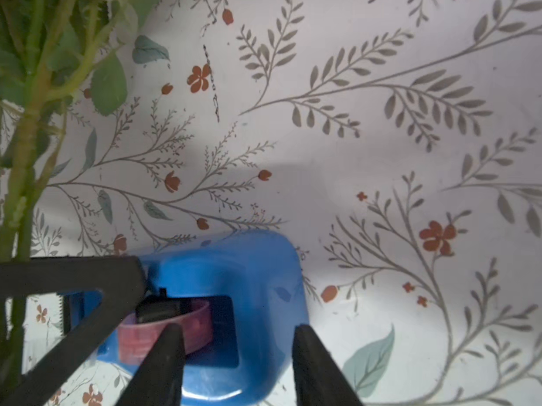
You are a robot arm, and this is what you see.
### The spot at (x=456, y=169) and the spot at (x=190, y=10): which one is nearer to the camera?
spot at (x=456, y=169)

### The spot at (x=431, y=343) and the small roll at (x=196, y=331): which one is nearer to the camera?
small roll at (x=196, y=331)

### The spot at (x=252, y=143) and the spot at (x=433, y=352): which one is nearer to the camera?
spot at (x=433, y=352)

